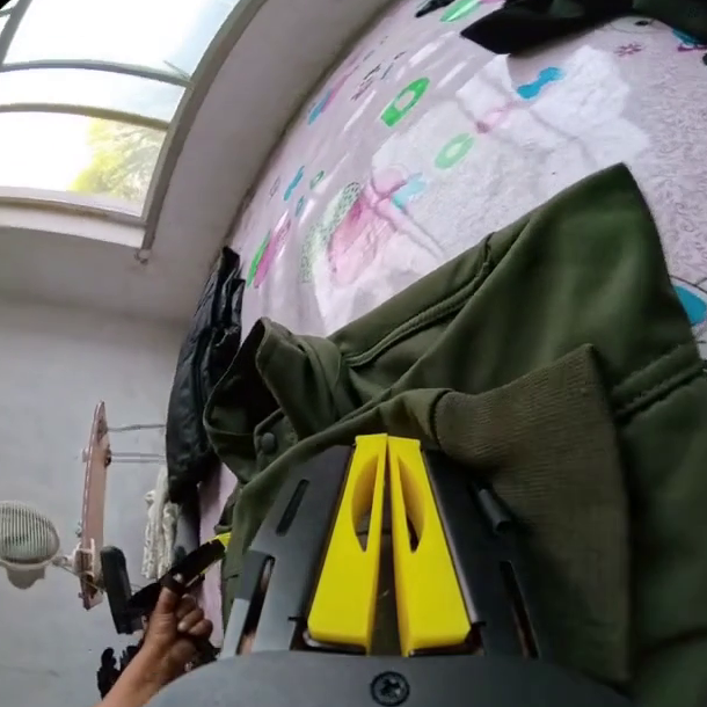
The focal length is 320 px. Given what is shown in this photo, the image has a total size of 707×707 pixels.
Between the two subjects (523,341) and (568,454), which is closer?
(568,454)

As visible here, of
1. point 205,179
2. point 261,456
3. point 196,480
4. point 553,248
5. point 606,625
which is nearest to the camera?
point 606,625

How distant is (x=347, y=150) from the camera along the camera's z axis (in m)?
0.436

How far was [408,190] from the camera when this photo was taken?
0.262 metres

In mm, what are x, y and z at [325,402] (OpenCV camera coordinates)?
(-18, 29, 198)

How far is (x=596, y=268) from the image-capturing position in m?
0.081

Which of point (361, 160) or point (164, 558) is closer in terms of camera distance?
point (361, 160)

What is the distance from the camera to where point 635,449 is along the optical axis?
5.8cm

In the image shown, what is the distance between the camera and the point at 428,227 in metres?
0.224

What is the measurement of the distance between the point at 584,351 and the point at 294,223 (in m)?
0.524

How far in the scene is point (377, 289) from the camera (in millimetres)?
252

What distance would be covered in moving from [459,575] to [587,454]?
0.144ft

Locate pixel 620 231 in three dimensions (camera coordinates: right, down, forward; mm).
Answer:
(78, -43, 76)

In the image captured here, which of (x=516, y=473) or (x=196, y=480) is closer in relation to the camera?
(x=516, y=473)

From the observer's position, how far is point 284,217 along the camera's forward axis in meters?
0.605

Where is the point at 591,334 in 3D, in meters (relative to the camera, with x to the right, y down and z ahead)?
(0.065, -0.009, 0.076)

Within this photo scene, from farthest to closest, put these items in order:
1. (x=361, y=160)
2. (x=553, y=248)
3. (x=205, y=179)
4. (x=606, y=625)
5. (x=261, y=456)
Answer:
(x=205, y=179), (x=361, y=160), (x=261, y=456), (x=553, y=248), (x=606, y=625)

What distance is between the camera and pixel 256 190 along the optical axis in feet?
3.817

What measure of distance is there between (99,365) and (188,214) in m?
0.861

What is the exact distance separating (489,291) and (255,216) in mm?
1002

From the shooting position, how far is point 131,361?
1545 mm

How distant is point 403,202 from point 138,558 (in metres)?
1.555

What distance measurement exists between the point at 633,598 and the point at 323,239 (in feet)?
1.324
